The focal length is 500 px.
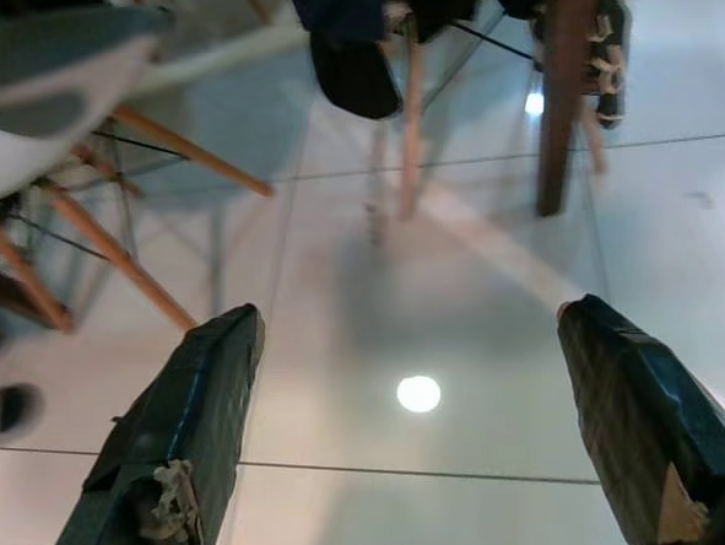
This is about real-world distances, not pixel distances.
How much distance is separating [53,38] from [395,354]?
2.454 feet

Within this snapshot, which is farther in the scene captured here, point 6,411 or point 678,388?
point 6,411

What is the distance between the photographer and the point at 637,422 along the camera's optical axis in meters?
0.073

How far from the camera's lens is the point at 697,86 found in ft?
2.802

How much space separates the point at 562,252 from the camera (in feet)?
2.584

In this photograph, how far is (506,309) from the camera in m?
0.773

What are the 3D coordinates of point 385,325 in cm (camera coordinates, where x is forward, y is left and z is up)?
(81.0, -3.8, -8.6)

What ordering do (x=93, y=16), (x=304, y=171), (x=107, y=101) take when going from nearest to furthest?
(x=107, y=101)
(x=93, y=16)
(x=304, y=171)

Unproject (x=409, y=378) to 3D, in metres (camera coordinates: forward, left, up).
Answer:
(0.764, -0.071, -0.162)

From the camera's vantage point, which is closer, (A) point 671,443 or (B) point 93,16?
(A) point 671,443

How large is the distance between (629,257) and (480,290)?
23.1 cm

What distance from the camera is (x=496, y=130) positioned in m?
0.919

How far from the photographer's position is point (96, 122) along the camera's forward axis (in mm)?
585

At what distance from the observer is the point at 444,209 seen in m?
0.872

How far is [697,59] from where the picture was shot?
34.52 inches

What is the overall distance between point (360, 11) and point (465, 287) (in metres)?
0.486

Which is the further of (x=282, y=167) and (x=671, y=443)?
(x=282, y=167)

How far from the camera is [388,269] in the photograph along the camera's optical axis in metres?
0.850

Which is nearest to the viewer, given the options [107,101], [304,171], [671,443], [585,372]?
[671,443]

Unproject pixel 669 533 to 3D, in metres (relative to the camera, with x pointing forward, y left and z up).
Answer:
(0.068, -0.042, -0.036)

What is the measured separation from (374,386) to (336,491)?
0.521ft

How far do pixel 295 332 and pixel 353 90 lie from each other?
40.1 cm

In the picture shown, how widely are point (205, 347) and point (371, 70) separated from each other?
593 mm
